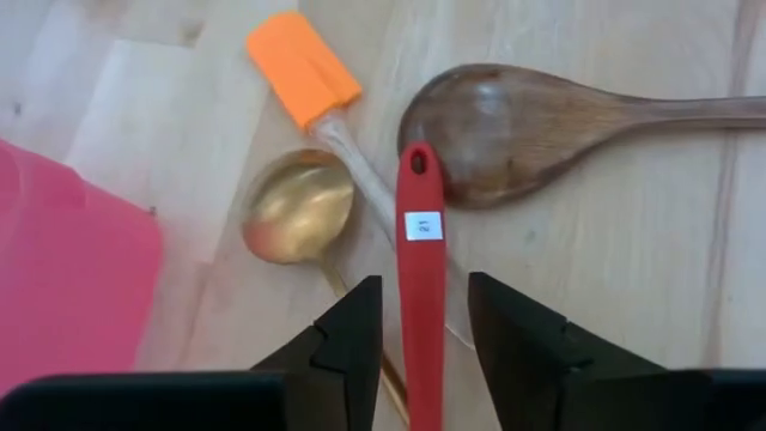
With left and right reversed by mistake, which of the brown spoon seen at (511,121) or the metal spoon seen at (302,196) would be picked as 'the one on the left'? Answer: The brown spoon
Suppose the brown spoon seen at (511,121) slid a tiny bit right within the picture. Would its on-screen distance from the metal spoon seen at (302,196) grow? Answer: Yes
If the image is covered over from the top downward, is the brown spoon seen at (511,121) hidden before the metal spoon seen at (302,196)? Answer: Yes
Suppose the photo is turned upside down. Does the metal spoon seen at (302,196) end up nearer the bottom than the brown spoon seen at (511,121)? Answer: No
